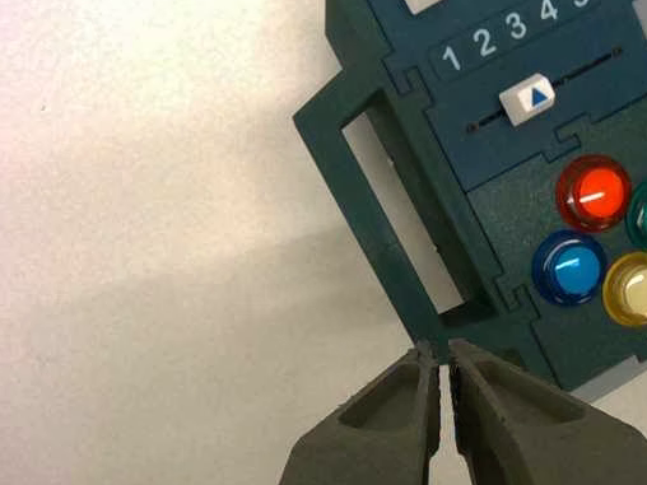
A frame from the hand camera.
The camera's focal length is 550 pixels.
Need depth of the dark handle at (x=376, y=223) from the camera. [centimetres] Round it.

23 centimetres

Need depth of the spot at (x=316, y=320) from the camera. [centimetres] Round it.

31 centimetres

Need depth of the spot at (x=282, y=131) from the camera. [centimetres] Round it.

31 centimetres

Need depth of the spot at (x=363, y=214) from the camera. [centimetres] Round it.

23 centimetres

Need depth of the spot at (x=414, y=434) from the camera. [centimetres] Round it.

8 centimetres

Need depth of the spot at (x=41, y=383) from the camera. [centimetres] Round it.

32 centimetres

